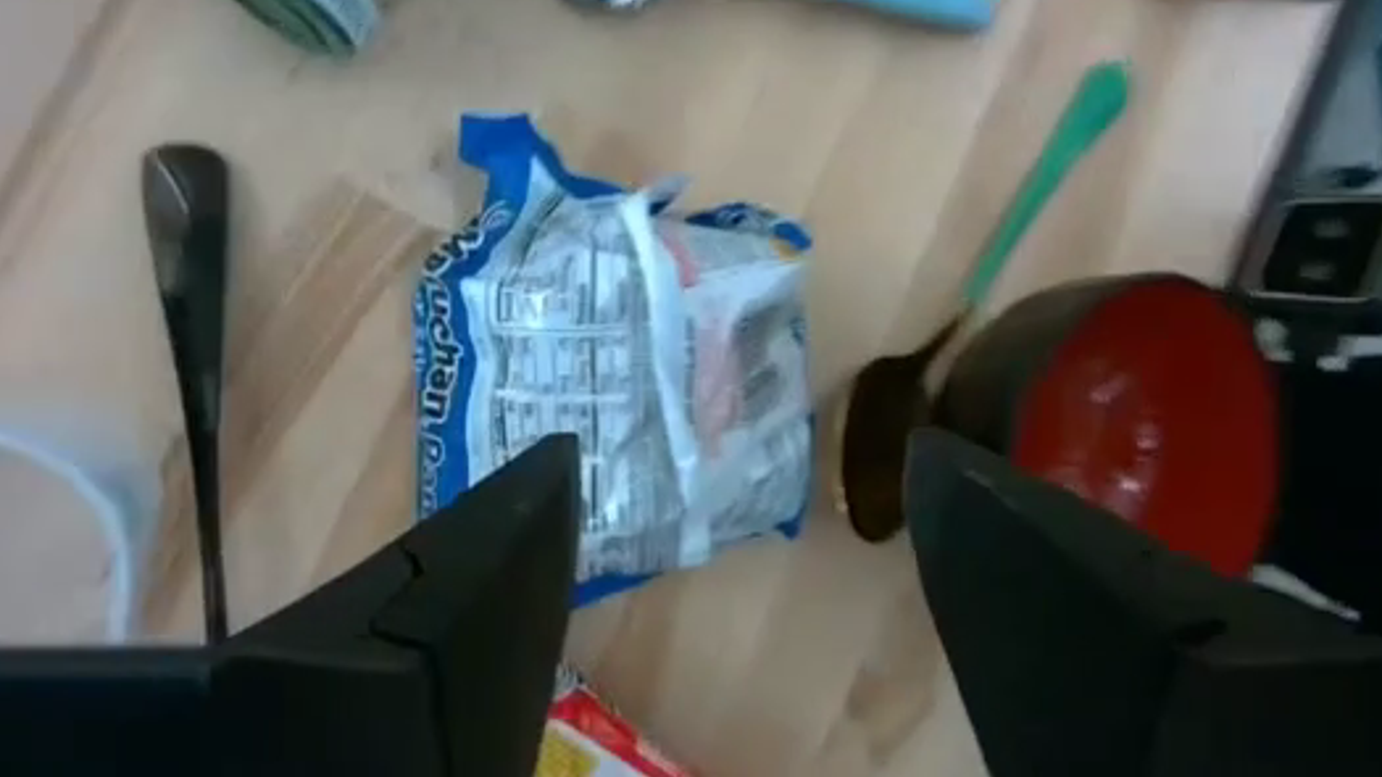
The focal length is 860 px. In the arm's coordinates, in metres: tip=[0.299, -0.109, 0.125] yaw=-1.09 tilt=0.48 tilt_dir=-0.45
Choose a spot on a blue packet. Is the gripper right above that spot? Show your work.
Blue packet: pixel (622, 385)
Going straight down, the gripper lands at: (565, 375)
Gap right in the picture ≈ 0.012 m
Gap up in the picture ≈ -0.003 m
Picture right, in the arm's axes = (cos(yaw), sin(yaw)) = (cos(-1.09), sin(-1.09)) = (0.462, -0.887)
Picture up, in the arm's axes = (-sin(yaw), cos(yaw)) = (0.887, 0.462)
Move = gap right × picture right + gap up × picture up = 0.012 × (0.462, -0.887) + (-0.003) × (0.887, 0.462) = (0.003, -0.012) m
Target = tip + move = (0.299, -0.109) + (0.003, -0.012) = (0.302, -0.121) m
Distance to move = √(0.003² + (-0.012)²) = 0.012 m
Lined up (within 0.02 m)? 0.012 < 0.02, so yes
